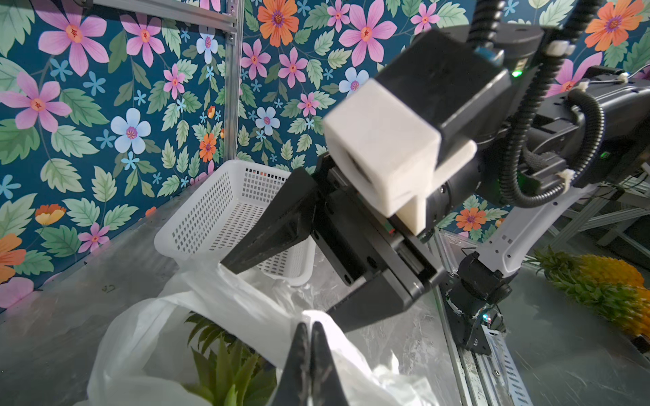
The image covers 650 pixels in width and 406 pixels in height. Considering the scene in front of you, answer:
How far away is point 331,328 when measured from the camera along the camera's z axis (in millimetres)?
105

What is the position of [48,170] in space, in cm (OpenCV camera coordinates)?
(-43.4, -4.9, 33.3)

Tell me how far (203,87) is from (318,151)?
37.9 centimetres

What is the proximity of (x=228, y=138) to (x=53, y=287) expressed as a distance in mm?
567

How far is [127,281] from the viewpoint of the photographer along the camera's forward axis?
0.41 metres

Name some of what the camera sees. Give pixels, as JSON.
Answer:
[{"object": "pineapple", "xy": [224, 366]}]

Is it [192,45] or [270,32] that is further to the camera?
[270,32]

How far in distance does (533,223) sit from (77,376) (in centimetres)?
70.9

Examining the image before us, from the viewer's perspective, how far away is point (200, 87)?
0.60 m

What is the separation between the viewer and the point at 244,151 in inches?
32.88

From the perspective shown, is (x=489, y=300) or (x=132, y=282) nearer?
(x=132, y=282)

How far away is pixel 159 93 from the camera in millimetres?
486

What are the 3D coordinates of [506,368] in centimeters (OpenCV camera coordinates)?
(36.2, 30.9, 47.2)

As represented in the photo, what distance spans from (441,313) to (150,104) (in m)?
0.78

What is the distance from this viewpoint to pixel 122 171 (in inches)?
17.79

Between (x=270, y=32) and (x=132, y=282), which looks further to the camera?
(x=270, y=32)

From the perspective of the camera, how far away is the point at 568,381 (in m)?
0.49

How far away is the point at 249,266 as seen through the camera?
0.15 m
